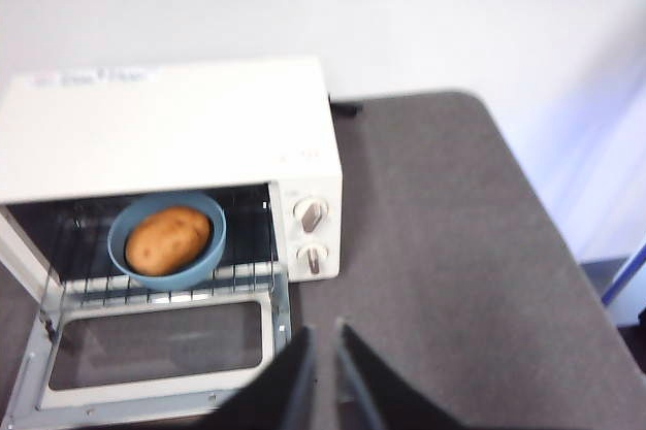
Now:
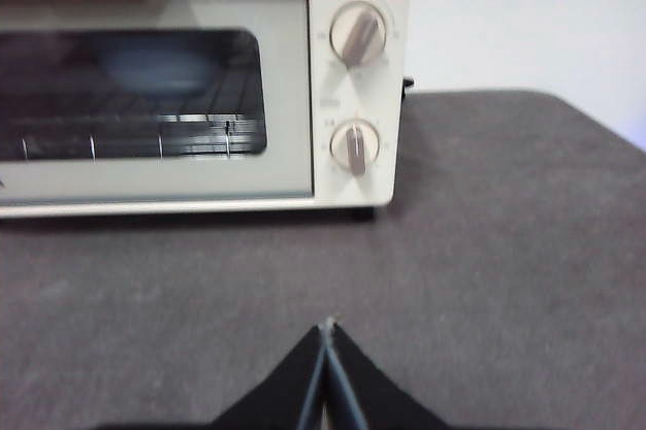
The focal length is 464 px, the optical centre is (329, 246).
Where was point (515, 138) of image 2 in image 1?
[437, 167]
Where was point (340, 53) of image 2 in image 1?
[299, 219]
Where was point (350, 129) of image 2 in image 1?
[309, 249]
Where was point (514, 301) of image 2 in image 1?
[408, 345]
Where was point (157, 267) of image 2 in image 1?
[194, 332]
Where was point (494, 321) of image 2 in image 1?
[395, 361]
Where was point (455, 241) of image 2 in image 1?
[380, 293]
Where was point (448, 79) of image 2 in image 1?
[393, 86]
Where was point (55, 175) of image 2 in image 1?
[120, 284]
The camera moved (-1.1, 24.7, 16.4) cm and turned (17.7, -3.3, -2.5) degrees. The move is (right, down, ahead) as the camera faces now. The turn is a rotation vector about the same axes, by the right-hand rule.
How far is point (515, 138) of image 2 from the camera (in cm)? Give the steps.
In image 1: (437, 167)
Lens distortion: small
Without the rotation = (437, 167) rotated by (-17.7, 3.3, 2.5) degrees = (466, 317)
Parallax in y = 317 − 138 = 179 px
Pixels from centre = 317 − 246 = 71 px
Depth = (focal length × move down − pixels from centre × move ahead) / parallax = (464 × 24.7 − 71 × 16.4) / 179 = (11460.8 − 1164.4) / 179 = 10296.4 / 179 = 57.5 cm
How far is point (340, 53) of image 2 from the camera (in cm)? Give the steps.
In image 1: (299, 219)
Lens distortion: small
Without the rotation = (299, 219) rotated by (-17.7, 3.3, 2.5) degrees = (324, 364)
Parallax in y = 364 − 53 = 311 px
Pixels from centre = 364 − 246 = 118 px
Depth = (focal length × move down − pixels from centre × move ahead) / parallax = (464 × 24.7 − 118 × 16.4) / 311 = (11460.8 − 1935.2) / 311 = 9525.6 / 311 = 30.6 cm
